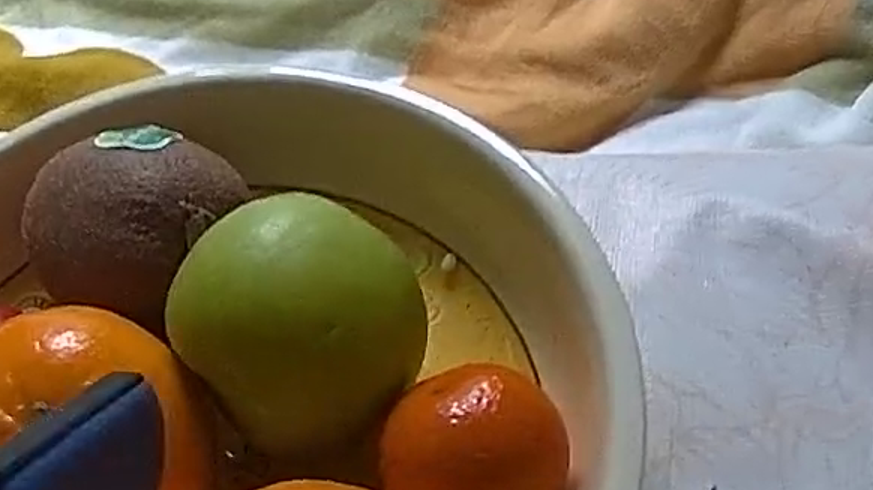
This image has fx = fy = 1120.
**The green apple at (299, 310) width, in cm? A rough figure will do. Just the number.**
5

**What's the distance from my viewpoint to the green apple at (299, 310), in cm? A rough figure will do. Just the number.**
21

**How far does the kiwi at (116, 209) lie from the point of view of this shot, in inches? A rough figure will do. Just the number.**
9

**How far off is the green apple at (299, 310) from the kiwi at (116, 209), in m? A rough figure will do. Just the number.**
0.06

